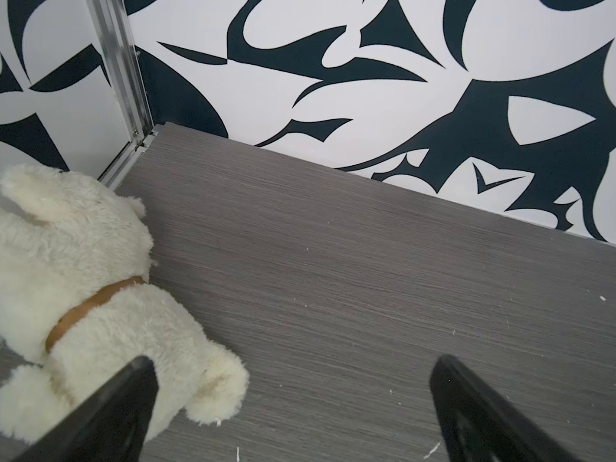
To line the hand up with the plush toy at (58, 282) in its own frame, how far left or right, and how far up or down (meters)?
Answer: 0.174 to the left, 0.058 down
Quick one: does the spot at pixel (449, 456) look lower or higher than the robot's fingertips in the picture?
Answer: lower
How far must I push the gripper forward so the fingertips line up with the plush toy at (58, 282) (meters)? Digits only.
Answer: 0.112
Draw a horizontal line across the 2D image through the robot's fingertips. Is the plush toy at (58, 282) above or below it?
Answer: above
